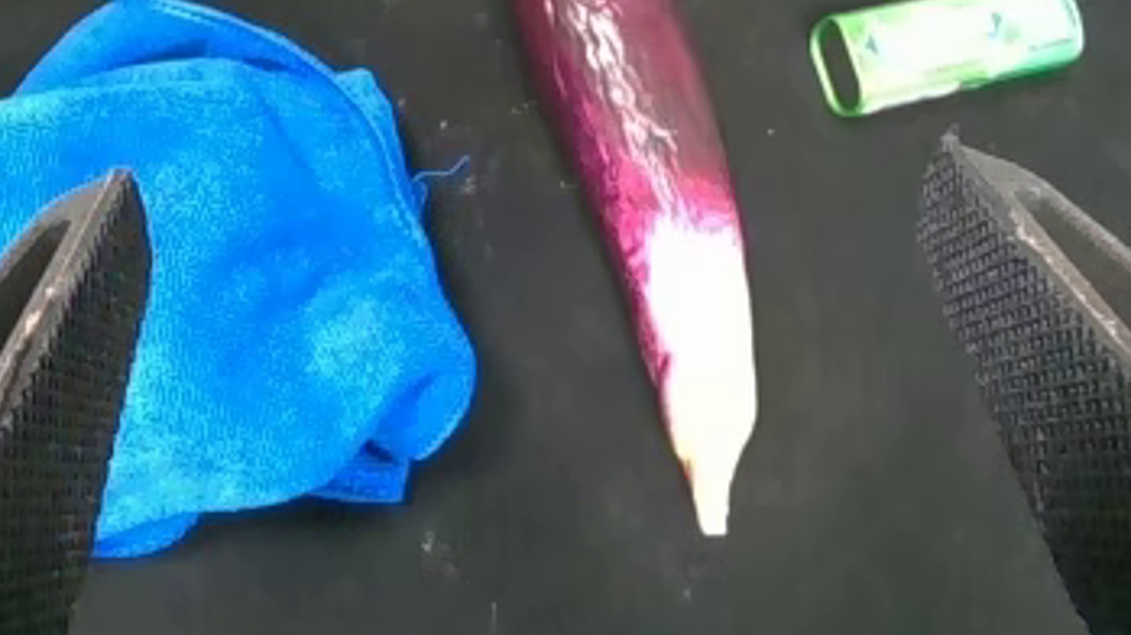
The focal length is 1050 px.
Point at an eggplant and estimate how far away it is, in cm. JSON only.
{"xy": [604, 37], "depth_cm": 27.9}
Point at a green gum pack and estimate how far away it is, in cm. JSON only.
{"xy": [905, 53], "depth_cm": 31.9}
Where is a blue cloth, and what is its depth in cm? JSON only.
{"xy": [299, 367], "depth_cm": 23.5}
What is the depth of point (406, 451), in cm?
25.1
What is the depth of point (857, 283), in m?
0.31
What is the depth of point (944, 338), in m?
0.31
